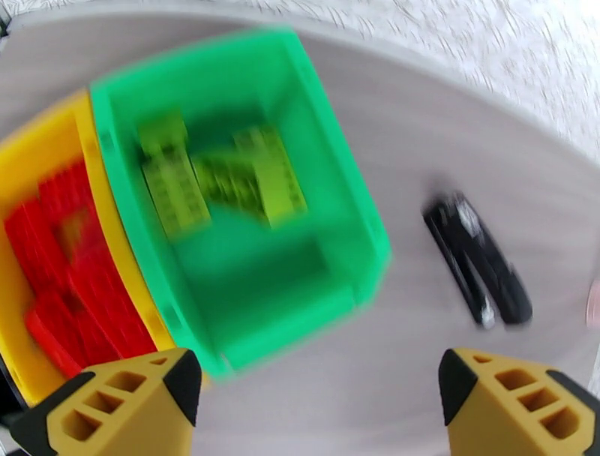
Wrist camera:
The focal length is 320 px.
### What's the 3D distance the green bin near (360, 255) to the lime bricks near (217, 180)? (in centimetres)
9.5

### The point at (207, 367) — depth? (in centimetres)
14.6

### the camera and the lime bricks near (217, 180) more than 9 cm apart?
Yep

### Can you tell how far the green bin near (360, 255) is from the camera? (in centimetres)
18.0

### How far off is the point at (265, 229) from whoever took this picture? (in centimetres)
22.0

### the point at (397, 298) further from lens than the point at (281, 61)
Yep

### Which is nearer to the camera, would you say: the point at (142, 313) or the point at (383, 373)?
point at (142, 313)

